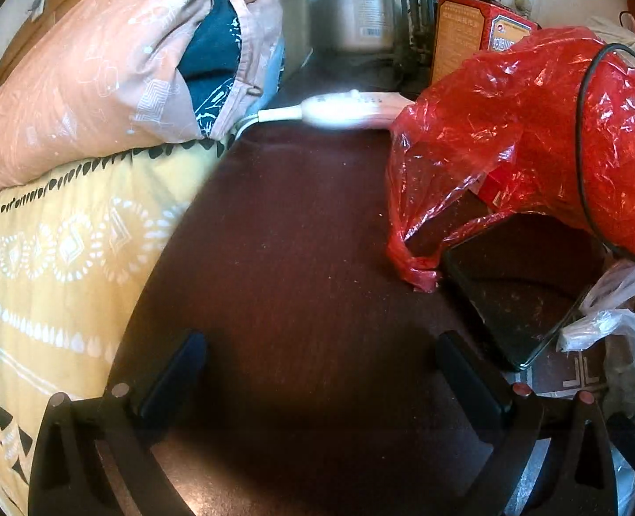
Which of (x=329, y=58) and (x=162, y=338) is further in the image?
(x=329, y=58)

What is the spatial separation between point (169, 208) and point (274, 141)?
0.096 meters

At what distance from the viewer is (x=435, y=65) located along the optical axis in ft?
0.704

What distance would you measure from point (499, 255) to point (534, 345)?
0.059 m

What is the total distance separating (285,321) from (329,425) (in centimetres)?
5.3

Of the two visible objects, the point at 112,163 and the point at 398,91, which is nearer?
the point at 112,163

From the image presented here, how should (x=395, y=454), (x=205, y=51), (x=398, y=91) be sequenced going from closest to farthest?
(x=395, y=454) < (x=205, y=51) < (x=398, y=91)

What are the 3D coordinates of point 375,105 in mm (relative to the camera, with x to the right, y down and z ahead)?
(46, -121, 188)

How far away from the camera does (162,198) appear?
7.12 inches

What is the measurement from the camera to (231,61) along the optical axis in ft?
0.530

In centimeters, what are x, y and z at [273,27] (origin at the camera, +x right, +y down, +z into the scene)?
(-4.0, -20.9, 17.9)

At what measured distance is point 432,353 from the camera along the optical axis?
4.43 inches

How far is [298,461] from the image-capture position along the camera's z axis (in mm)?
88

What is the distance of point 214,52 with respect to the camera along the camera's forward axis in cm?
14.3

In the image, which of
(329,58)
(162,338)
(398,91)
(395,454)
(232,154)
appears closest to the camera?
(395,454)

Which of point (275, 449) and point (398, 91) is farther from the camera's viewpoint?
point (398, 91)

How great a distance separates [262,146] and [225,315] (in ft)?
0.435

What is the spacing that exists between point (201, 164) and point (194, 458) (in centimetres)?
20.3

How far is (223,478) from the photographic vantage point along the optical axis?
81 millimetres

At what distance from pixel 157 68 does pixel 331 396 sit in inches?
8.35

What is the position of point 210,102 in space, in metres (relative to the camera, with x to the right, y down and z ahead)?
(-0.084, -0.121, 0.175)

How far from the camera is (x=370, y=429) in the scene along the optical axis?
96 millimetres

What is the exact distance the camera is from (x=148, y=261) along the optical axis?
0.167 m
